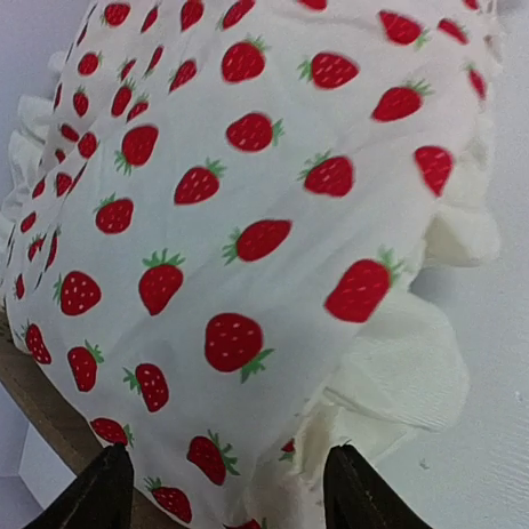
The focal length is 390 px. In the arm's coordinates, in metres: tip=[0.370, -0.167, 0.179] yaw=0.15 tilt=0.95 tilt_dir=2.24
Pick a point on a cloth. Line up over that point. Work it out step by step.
Cloth: pixel (312, 139)
Going straight down, the gripper lands at: (260, 461)
Error right in the picture ~ 0.023 m
Error up in the picture ~ 0.101 m
Picture right, in the arm's axes = (cos(yaw), sin(yaw)) = (cos(0.15), sin(0.15)) = (0.989, 0.149)
Picture up, in the arm's axes = (-sin(yaw), cos(yaw)) = (-0.149, 0.989)
Move = error right * picture right + error up * picture up = 0.023 * (0.989, 0.149) + 0.101 * (-0.149, 0.989) = (0.008, 0.103) m
Target = tip + move = (0.370, -0.167) + (0.008, 0.103) = (0.378, -0.064) m
Length of the move = sqrt(0.008**2 + 0.103**2) = 0.103 m
Lined up already (within 0.02 m)? 0.103 >= 0.02, so no
